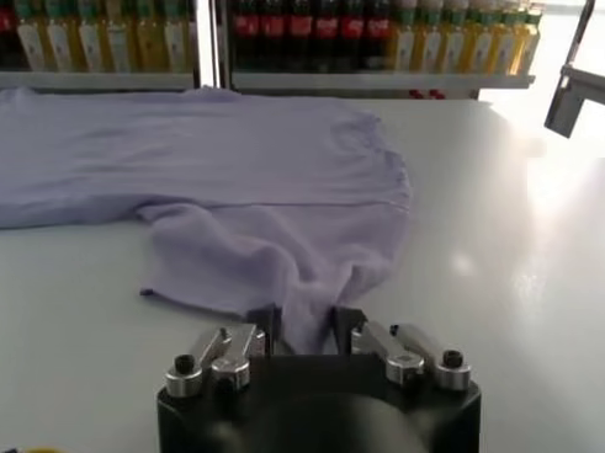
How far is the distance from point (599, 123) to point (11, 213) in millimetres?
2527

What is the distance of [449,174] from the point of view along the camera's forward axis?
415 millimetres

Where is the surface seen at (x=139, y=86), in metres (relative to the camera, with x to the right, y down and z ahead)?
(-0.449, -0.385, 1.118)

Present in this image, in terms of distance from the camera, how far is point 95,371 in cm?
19.3

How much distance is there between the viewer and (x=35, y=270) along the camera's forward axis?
0.840 feet

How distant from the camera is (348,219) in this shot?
31.5 centimetres

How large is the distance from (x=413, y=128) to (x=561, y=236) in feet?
0.84

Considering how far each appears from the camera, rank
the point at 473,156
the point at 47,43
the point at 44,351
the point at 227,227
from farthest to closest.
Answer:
the point at 47,43, the point at 473,156, the point at 227,227, the point at 44,351

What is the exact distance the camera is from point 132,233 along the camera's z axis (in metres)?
0.30

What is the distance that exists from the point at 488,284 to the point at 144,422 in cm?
21.5

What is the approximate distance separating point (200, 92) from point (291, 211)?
356 millimetres

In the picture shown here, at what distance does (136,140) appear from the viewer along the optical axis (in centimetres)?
45.0

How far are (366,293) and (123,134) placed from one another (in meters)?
0.35

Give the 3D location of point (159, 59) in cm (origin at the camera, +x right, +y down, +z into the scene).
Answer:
(-38.0, -44.3, 108.1)

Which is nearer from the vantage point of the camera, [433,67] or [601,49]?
[433,67]

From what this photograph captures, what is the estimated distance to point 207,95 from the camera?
1.970ft

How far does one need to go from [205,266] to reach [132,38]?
3.342 feet

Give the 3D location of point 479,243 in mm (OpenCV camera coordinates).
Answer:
(133, 13, 308)

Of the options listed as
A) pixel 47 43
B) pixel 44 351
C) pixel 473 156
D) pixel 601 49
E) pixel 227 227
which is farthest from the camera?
pixel 601 49

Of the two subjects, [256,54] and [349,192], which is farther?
[256,54]

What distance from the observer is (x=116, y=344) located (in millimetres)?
208

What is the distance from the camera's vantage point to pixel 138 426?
0.555ft

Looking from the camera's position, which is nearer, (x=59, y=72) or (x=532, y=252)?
(x=532, y=252)
